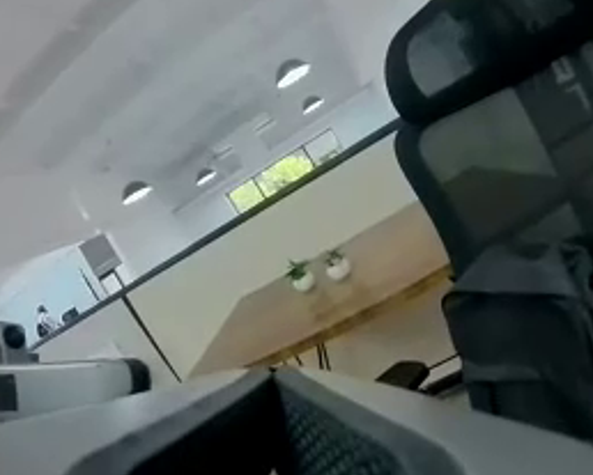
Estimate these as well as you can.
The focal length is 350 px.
In camera coordinates, the spot at pixel 447,205 has a depth of 59 centimetres.
The camera is separated from the spot at pixel 201,28 by 362 centimetres.
For the spot at pixel 366,159 versus the spot at pixel 122,235, closer to the camera is the spot at pixel 366,159.
Seen from the camera, the spot at pixel 148,207 lies at a depth of 590 centimetres.
Comparing the spot at pixel 63,184 with the spot at pixel 132,102, the nearer to the camera is the spot at pixel 132,102.
As the crow flies, the spot at pixel 447,205 to the spot at pixel 132,102 is 485 centimetres.
